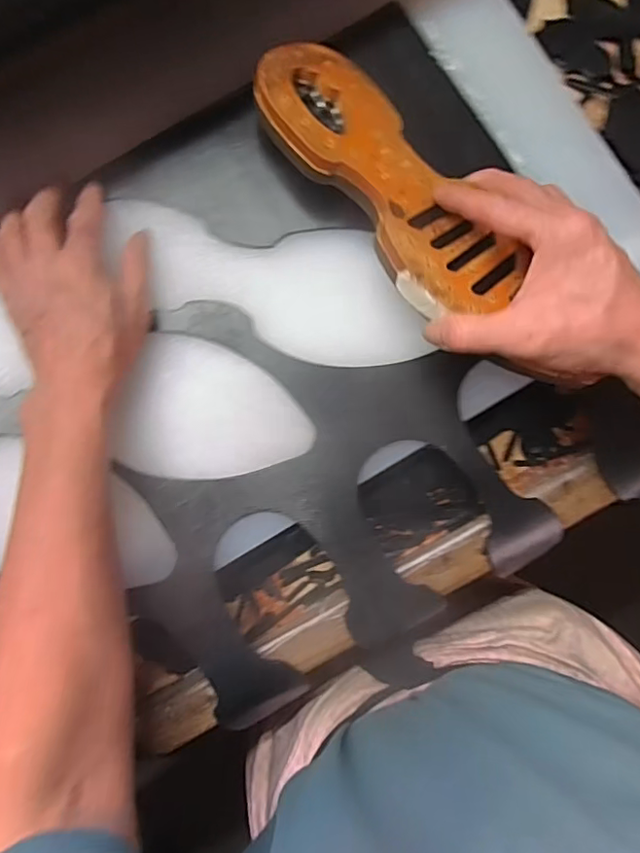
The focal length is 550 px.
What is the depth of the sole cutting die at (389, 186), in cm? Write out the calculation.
Endpoints: (264, 53), (499, 310)
Physical span ≈ 22.9 cm
Span in the image = √((499 - 264)² + (310 - 53)²) = 348 px
Distance from the camera = focal length × physical span / span in the image = 550 × 22.9 / 348 = 36.2 cm
